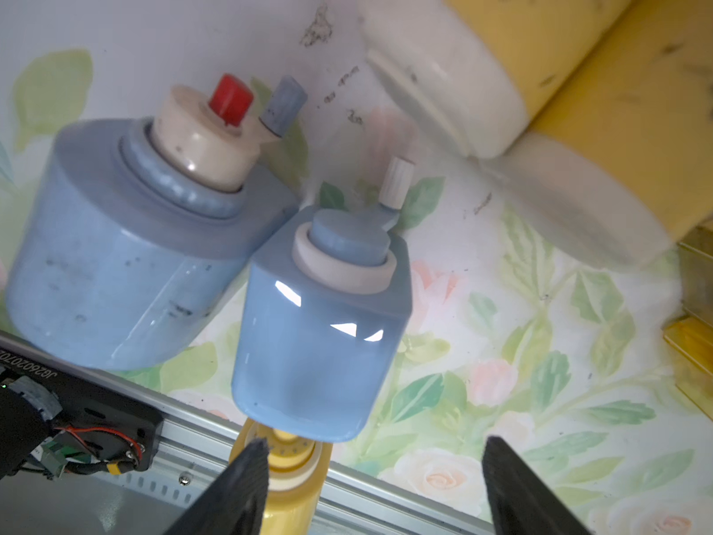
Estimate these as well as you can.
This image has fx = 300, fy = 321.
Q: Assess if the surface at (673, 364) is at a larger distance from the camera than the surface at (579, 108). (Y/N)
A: Y
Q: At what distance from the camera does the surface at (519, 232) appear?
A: about 149 mm
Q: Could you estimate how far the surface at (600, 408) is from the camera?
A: about 190 mm
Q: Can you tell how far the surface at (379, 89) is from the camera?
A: about 133 mm
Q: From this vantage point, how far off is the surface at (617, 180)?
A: about 60 mm
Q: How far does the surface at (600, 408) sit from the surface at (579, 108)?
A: about 211 mm
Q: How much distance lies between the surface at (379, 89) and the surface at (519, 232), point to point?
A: about 94 mm
